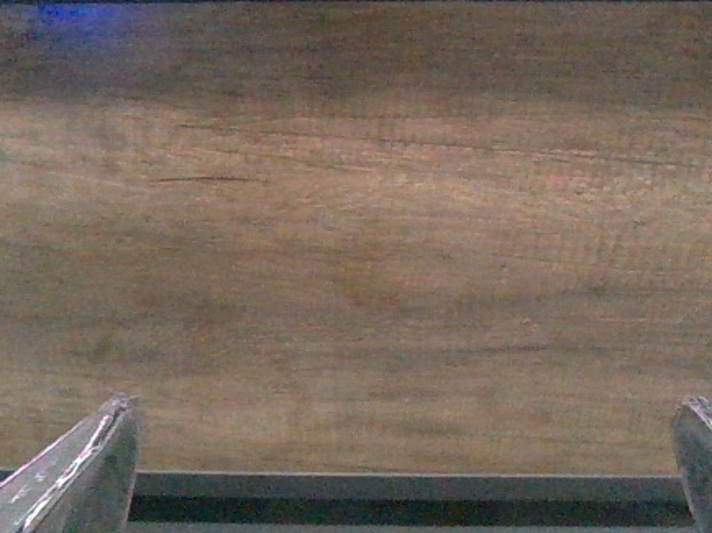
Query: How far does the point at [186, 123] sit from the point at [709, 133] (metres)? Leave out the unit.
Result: 0.340
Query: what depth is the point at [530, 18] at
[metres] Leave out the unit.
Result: 0.392
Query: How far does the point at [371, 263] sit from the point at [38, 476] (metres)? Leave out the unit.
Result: 0.400
